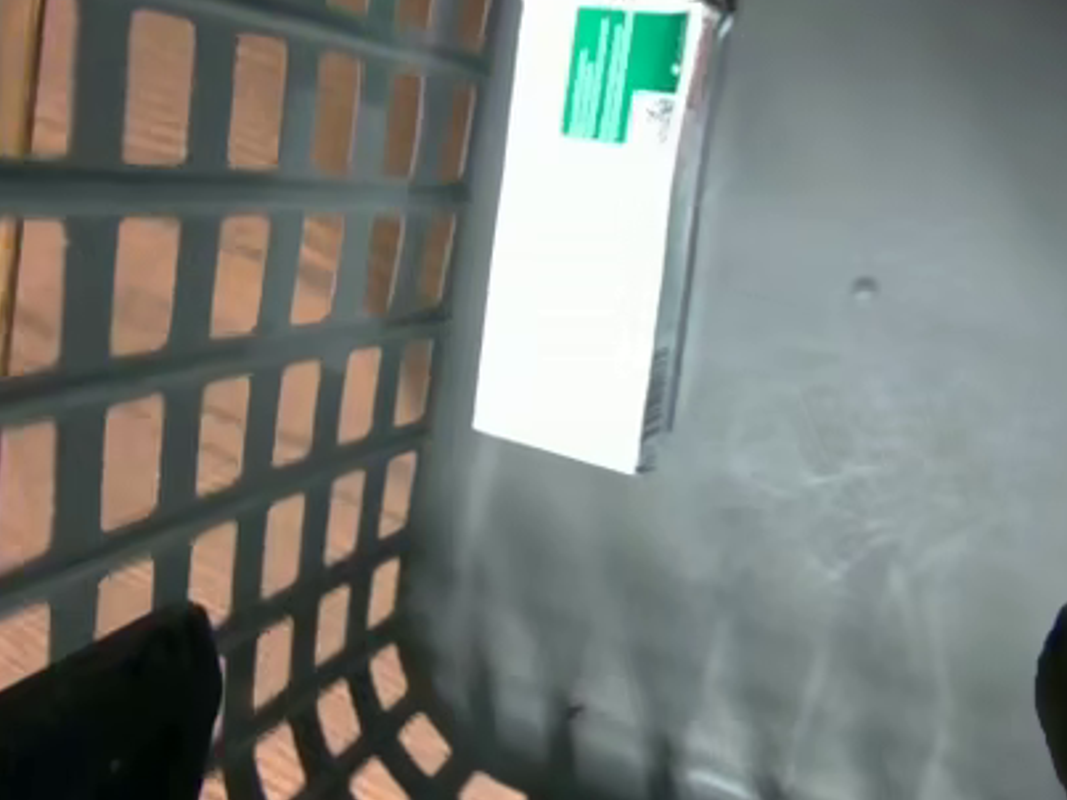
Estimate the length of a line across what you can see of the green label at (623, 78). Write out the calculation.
Actual size ≈ 3.3 cm
Opposite edges: (616, 142), (632, 11)
Size in the image = √((632 - 616)² + (142 - 11)²) = 132 px
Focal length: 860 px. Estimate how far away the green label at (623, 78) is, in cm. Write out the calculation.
Distance = focal length × actual size / size in the image = 860 × 3.3 / 132 = 21.5 cm
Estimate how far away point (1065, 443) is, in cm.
22.4
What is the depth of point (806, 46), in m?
0.227
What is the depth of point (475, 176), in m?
0.247
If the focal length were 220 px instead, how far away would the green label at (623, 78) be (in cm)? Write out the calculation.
Distance = focal length × actual size / size in the image = 220 × 3.3 / 132 = 5.5 cm
